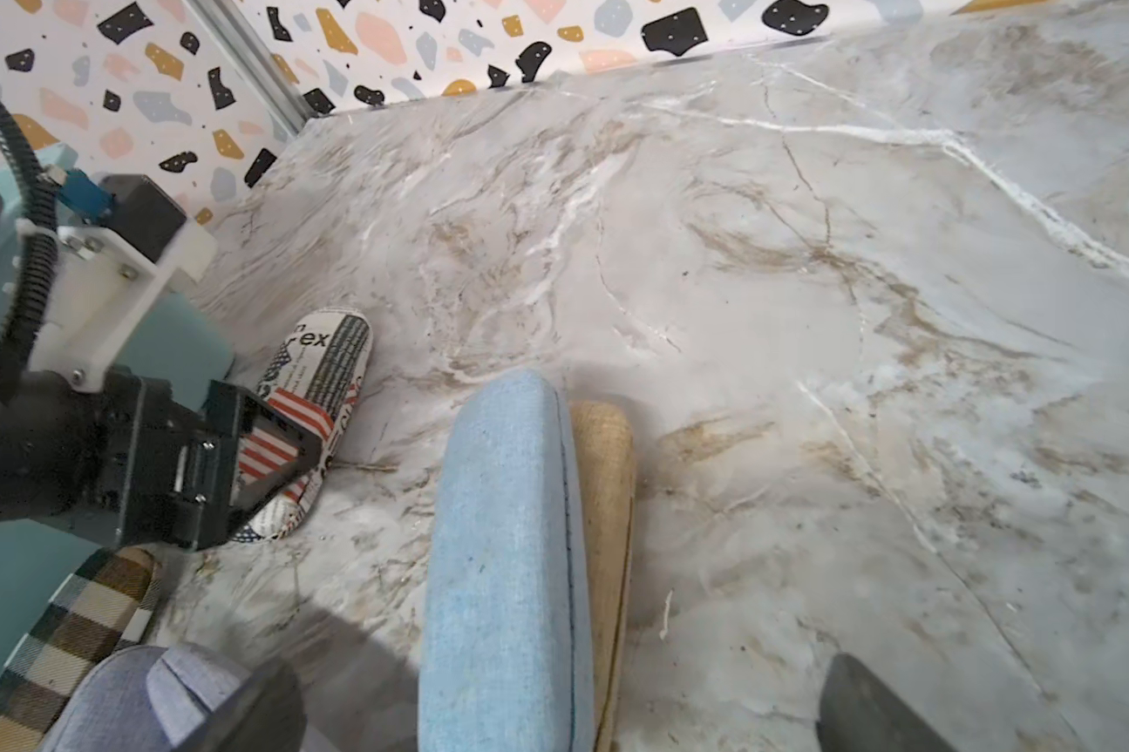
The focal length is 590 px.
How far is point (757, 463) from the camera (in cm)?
26.4
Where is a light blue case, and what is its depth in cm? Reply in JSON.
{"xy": [507, 606], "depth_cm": 19.6}
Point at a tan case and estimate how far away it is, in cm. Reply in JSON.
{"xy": [606, 489], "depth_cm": 24.9}
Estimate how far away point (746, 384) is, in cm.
28.8
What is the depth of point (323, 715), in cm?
27.4
